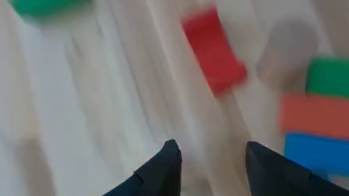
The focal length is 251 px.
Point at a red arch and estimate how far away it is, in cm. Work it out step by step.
Location: (212, 49)
Edges: (194, 11), (232, 87)
Size in the image = sqrt((232 - 194)^2 + (87 - 11)^2) = 85 px
True size: about 6.7 cm
Depth = focal length * true size / size in the image = 251 * 6.7 / 85 = 19.8 cm
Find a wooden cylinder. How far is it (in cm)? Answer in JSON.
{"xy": [286, 47], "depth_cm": 15.0}
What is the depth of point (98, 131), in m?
0.22
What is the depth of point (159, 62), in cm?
22.4
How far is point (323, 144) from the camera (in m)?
0.18
